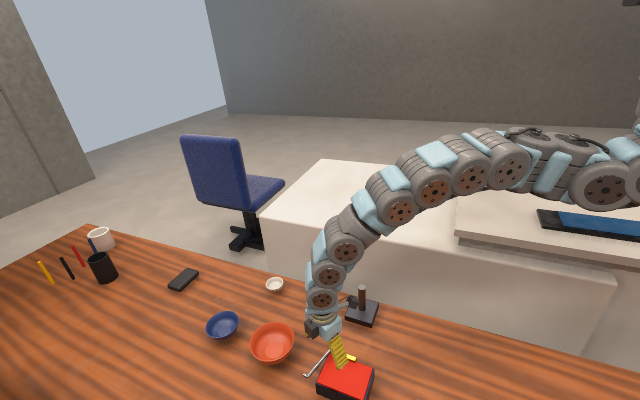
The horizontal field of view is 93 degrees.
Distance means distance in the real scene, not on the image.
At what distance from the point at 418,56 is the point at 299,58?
7.781ft

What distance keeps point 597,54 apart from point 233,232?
5693 mm

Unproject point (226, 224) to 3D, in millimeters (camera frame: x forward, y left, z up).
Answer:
(3079, 946, -248)

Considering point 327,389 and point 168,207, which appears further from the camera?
point 168,207

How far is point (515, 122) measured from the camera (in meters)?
5.279

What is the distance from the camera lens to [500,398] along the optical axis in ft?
2.672

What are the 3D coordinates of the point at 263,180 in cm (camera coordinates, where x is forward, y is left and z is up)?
(265.2, 49.3, 17.0)

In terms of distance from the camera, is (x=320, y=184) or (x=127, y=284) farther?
(x=320, y=184)

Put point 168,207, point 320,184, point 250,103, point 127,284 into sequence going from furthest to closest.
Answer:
point 250,103, point 168,207, point 320,184, point 127,284

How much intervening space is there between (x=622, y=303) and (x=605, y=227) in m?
0.247

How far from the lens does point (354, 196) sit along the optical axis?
59.5 cm

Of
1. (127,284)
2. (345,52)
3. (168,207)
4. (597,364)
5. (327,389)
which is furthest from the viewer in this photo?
(345,52)

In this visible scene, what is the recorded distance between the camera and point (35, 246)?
116.69 inches

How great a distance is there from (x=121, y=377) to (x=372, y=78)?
5.961 meters

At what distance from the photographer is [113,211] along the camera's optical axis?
11.441 feet

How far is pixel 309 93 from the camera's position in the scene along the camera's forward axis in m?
6.550

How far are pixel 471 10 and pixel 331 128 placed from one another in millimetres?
2902

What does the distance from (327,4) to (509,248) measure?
5924 mm

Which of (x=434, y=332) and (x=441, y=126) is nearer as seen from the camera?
(x=434, y=332)

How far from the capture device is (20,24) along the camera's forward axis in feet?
11.305

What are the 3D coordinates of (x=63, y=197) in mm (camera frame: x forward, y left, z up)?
(3914, 3300, 32)

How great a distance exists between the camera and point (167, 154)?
16.880 feet

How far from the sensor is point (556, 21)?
4.476 meters
